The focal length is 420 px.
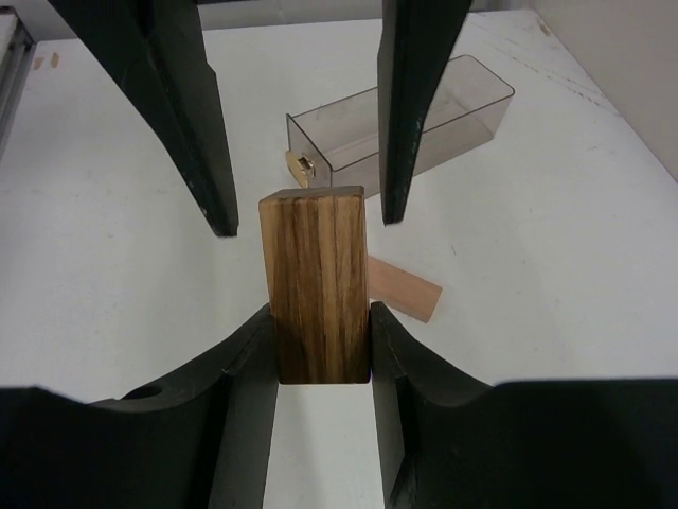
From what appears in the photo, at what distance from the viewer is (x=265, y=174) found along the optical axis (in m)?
0.424

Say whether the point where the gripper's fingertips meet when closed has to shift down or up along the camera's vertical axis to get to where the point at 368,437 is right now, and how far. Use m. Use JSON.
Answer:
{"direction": "down", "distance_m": 0.108}

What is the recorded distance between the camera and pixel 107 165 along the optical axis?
16.64 inches

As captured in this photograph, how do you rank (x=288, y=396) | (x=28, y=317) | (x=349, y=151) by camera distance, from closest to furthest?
(x=288, y=396)
(x=28, y=317)
(x=349, y=151)

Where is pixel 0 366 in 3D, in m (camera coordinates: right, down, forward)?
(-0.255, 0.081, 0.310)

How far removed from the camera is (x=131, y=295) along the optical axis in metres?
0.346

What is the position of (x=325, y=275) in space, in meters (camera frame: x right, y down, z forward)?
(-0.005, 0.005, 0.128)

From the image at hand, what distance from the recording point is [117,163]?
42.4cm

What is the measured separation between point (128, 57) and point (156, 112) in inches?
0.55

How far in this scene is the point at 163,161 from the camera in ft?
1.406

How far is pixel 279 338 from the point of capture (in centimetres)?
13.3

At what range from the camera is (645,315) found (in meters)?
0.355

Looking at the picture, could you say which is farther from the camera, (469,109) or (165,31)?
(469,109)

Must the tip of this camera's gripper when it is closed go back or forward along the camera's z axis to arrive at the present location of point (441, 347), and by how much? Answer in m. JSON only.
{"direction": "forward", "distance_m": 0.184}

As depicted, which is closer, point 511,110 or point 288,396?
point 288,396

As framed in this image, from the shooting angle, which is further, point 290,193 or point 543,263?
point 543,263

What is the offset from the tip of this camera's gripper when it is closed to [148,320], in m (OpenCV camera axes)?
(-0.149, 0.031, 0.185)

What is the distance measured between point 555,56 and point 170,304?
57.5 centimetres

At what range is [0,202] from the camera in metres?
0.392

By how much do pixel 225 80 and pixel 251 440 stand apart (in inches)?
19.62

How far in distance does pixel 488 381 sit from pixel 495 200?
0.608 ft

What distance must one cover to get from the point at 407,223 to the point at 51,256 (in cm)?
32.0

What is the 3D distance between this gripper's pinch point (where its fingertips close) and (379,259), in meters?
0.230

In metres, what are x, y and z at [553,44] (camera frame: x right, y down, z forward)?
(0.297, -0.299, 0.579)

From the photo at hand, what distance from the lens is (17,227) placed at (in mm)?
377

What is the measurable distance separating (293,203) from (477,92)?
0.418 metres

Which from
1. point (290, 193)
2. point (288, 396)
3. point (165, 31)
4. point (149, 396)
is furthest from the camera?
point (288, 396)
